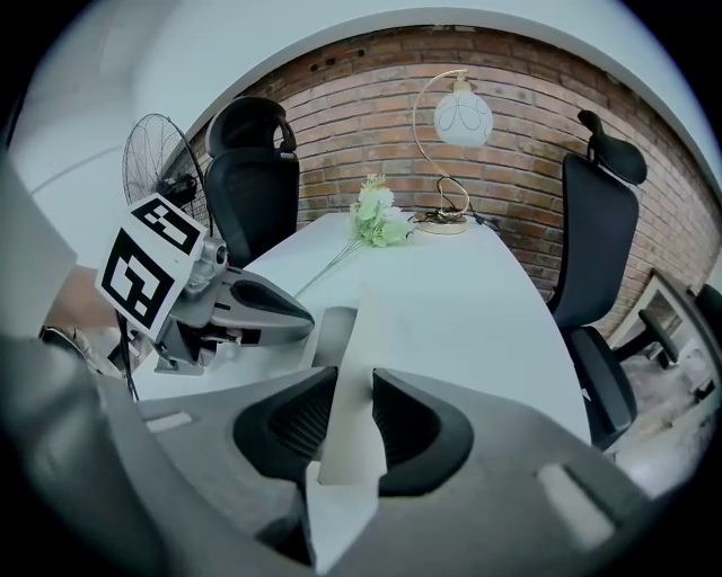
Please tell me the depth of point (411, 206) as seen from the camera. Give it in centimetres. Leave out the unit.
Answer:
62.0
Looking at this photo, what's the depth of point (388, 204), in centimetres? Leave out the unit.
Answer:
34.4
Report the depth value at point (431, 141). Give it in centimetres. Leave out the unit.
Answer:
45.7
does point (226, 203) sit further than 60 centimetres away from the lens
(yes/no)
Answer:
no
